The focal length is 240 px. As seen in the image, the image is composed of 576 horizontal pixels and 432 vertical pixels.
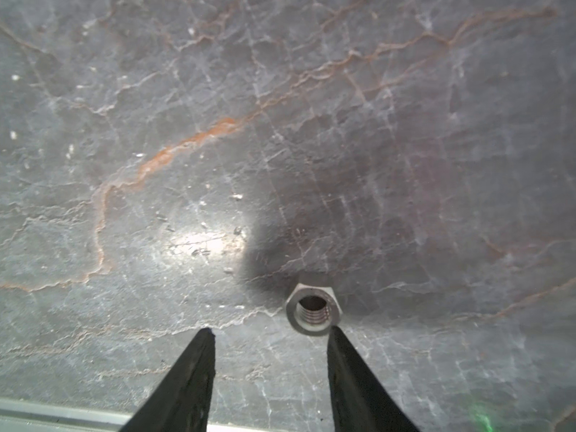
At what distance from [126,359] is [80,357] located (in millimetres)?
33

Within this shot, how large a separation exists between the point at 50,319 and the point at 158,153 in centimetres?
12.7

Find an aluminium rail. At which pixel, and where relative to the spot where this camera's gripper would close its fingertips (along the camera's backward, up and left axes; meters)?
(6, 407), offset (-0.073, -0.085, 0.199)

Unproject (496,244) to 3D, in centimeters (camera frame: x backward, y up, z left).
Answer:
(-10.5, -1.1, -8.5)

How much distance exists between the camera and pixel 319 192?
105 mm

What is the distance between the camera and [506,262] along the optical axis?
10.7 cm

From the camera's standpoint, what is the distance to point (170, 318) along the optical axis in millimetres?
131

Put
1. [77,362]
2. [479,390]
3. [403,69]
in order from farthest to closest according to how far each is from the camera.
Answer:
[77,362], [479,390], [403,69]

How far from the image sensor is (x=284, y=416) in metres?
0.143

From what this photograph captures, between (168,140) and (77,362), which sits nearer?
(168,140)

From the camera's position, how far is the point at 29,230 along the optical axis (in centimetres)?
12.3

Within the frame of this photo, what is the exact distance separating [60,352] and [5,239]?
7.3cm

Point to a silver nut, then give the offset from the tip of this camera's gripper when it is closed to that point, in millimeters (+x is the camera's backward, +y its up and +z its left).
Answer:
(313, 312), offset (-20, 5, -19)

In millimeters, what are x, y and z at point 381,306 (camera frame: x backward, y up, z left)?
(-118, -39, -43)

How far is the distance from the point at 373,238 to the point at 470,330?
6.0 centimetres

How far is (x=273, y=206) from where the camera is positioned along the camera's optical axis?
0.108 meters

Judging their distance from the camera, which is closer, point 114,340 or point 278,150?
point 278,150

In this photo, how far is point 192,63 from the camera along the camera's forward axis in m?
0.094

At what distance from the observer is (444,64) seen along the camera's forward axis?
0.088 meters
